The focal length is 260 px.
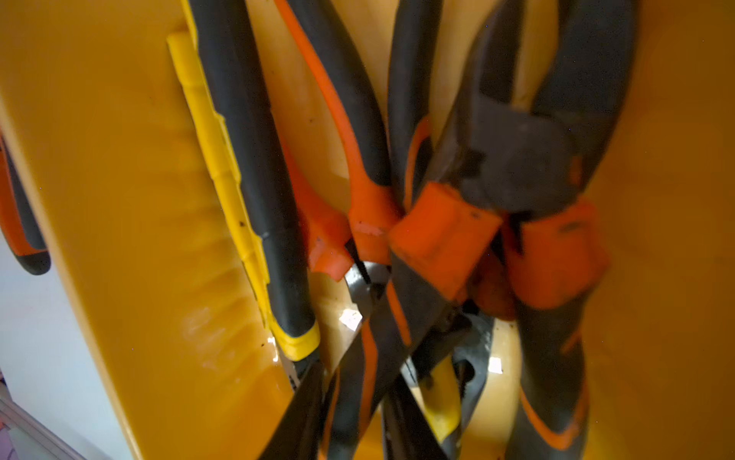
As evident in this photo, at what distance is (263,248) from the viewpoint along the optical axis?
9.8 centimetres

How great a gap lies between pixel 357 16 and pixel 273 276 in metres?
0.094

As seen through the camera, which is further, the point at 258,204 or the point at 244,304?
the point at 244,304

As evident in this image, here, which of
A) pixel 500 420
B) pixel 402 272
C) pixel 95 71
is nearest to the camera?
pixel 402 272

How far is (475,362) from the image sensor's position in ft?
0.324

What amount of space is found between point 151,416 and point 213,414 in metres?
0.028

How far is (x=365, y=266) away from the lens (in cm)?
10.0

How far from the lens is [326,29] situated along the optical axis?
0.079 metres

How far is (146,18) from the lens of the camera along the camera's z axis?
9.8 cm

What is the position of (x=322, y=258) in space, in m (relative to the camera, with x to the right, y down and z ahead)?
(-0.015, 0.011, 0.104)

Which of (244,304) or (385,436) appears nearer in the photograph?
(385,436)

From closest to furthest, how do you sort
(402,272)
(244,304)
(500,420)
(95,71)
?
1. (402,272)
2. (95,71)
3. (500,420)
4. (244,304)

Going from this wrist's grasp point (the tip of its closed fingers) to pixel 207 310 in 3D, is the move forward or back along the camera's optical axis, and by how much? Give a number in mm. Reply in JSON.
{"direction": "forward", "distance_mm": 29}

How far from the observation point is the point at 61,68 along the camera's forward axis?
0.084 m

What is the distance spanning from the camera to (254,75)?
86 millimetres

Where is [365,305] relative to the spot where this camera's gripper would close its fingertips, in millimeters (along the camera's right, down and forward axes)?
(2, -22, 8)

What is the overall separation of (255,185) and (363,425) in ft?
0.261

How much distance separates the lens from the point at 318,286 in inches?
5.10

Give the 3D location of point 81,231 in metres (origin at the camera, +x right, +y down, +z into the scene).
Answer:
(-0.097, 0.001, 0.090)

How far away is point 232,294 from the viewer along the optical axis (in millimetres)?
134

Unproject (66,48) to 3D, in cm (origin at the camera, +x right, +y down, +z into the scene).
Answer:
(-9.6, -5.6, 8.5)

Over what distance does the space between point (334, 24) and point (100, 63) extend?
0.086 metres

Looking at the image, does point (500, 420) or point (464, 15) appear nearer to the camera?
point (464, 15)

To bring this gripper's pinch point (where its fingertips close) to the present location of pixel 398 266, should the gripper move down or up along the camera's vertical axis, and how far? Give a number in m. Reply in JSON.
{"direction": "up", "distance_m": 0.041}

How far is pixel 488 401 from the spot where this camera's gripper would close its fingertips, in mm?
60

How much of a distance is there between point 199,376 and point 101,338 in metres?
0.042

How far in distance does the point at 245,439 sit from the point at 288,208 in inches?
4.66
